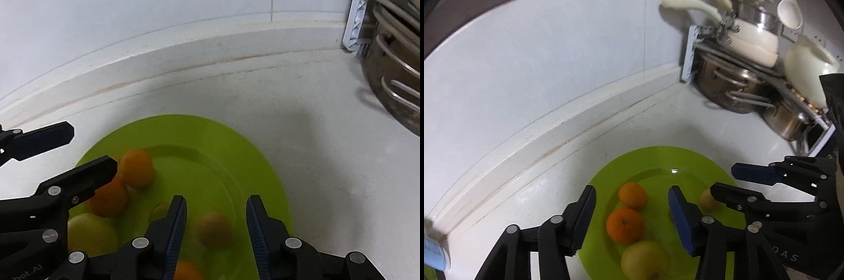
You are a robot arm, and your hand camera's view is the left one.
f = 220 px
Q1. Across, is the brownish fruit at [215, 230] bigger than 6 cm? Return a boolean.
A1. false

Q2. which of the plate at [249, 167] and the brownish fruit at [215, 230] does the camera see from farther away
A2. The plate.

